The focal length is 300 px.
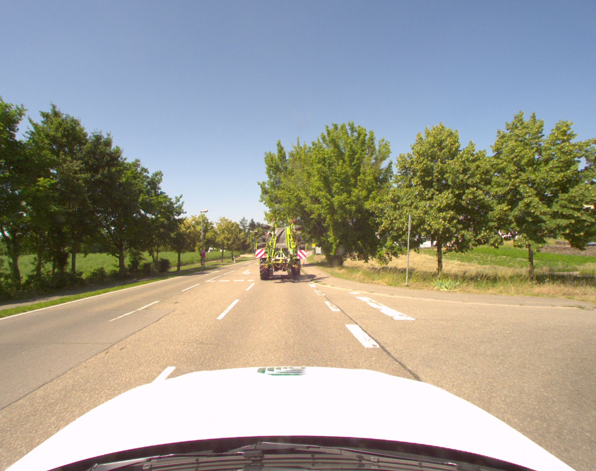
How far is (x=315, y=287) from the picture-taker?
12.8 metres

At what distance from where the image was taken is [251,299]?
9580 millimetres

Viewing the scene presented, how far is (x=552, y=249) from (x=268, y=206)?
52954mm

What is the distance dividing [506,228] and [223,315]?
591 inches

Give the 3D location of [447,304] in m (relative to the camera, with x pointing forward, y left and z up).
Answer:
(9.20, -4.39, -2.05)

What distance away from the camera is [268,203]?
30.8 metres

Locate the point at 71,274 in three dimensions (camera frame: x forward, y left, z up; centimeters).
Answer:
(1757, 1409, -237)

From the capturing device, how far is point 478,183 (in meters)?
17.0

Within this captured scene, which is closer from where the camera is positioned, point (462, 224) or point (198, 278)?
point (198, 278)

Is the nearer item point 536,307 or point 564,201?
point 536,307

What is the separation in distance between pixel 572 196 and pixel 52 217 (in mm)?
25049

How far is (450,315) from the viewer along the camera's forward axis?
740 cm

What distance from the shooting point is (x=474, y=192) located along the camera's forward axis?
625 inches

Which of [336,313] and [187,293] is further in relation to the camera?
[187,293]

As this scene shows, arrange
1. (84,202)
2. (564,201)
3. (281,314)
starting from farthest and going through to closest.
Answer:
(84,202) → (564,201) → (281,314)

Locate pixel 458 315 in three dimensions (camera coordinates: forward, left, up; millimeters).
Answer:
(7382, -3785, -1905)

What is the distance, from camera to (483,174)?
673 inches

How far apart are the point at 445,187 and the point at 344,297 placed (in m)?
11.9

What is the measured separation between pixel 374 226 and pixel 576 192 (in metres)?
13.3

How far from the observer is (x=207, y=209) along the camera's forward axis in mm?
32154

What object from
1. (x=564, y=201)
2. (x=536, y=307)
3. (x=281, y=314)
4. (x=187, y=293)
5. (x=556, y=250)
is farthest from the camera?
(x=556, y=250)

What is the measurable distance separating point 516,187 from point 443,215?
403cm

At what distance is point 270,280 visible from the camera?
54.1 feet
